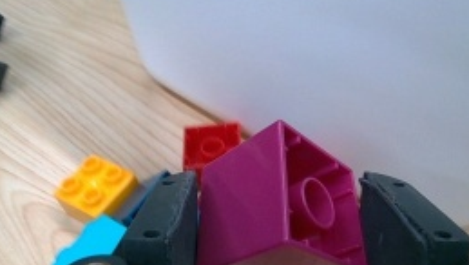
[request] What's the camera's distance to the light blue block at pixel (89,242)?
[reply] About 171 millimeters
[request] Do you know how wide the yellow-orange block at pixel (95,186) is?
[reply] About 31 millimeters
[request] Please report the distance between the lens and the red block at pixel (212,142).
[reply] About 218 millimeters
